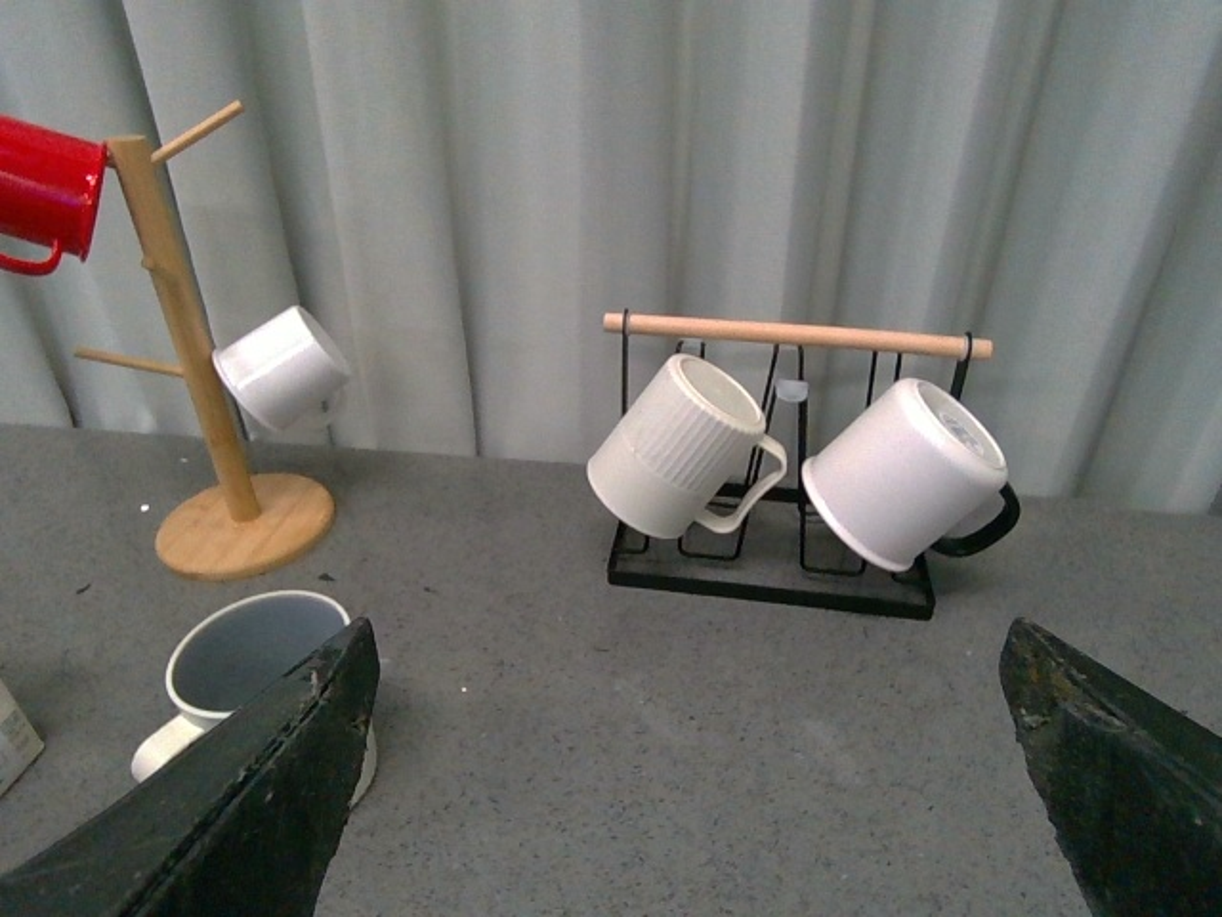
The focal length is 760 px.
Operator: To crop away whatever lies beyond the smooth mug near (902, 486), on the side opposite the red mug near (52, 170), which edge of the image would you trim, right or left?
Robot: right
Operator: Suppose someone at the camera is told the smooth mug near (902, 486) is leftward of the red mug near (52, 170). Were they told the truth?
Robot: no
